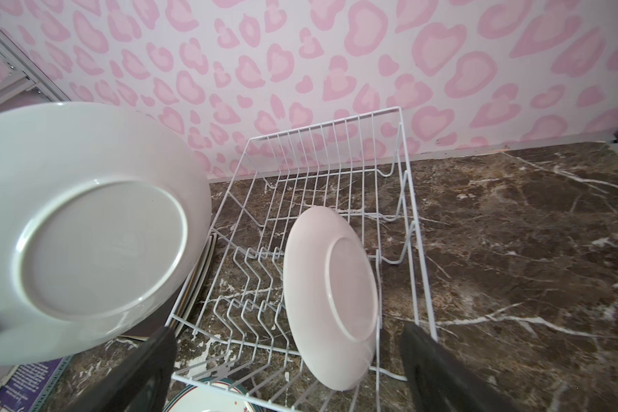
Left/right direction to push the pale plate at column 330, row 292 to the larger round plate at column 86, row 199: left.
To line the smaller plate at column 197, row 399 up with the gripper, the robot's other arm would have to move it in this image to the right.
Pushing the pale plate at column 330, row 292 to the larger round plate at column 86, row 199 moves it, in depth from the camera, closer
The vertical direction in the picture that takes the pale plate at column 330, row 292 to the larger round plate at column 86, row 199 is up.
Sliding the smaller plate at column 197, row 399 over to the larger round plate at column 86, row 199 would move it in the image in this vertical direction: up.
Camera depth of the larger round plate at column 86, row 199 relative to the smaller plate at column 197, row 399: closer.
